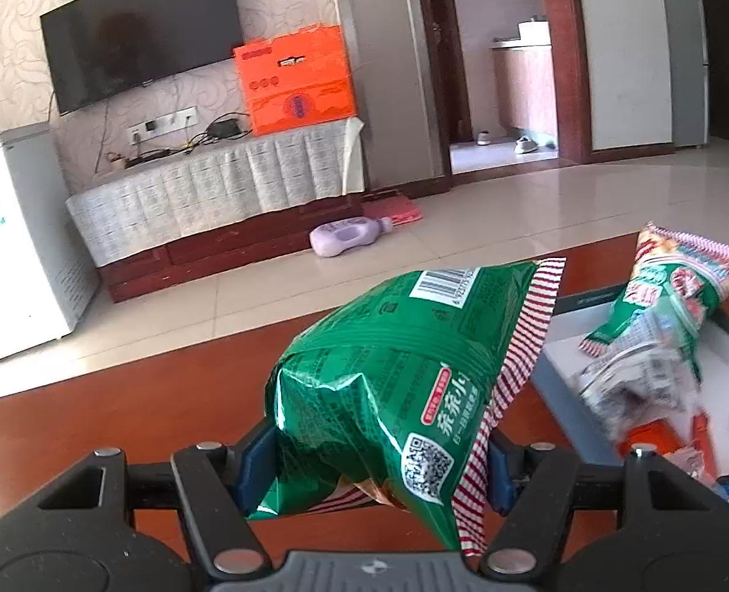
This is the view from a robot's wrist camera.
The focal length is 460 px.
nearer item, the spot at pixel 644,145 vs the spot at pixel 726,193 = The spot at pixel 726,193
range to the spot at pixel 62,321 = 1.54 m
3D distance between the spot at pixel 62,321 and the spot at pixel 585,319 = 1.81 m
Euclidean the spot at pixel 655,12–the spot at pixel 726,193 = 1.40 m
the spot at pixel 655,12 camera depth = 2.21 m
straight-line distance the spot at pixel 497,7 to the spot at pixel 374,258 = 2.84 m
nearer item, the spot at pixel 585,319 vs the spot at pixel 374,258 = The spot at pixel 585,319
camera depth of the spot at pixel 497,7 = 3.15 m
